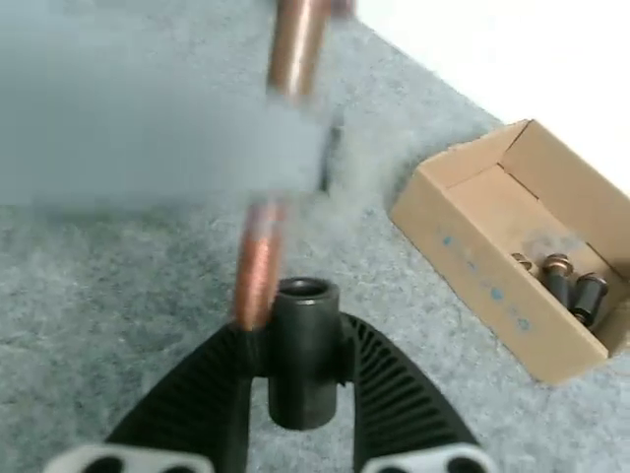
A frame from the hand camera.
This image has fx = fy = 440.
depth of the black sleeve at pixel (302,347)
Answer in centimeters. Leave out the unit.
11.0

The point at (274,240) and the point at (488,349): which is further from the camera?
point at (488,349)

So which is further, the point at (583,167) or the point at (231,421)?
point at (583,167)

Does the camera see the point at (39,361) from a shorter distance than the point at (417,377)?
no

What's the distance from my viewpoint to the point at (126,293) (centimeters)? Leave out the unit.
23.1

What's the 3D distance the black sleeve at pixel (302,347) to the point at (274,240) (centimeters)? Leave out the unit.
2.7

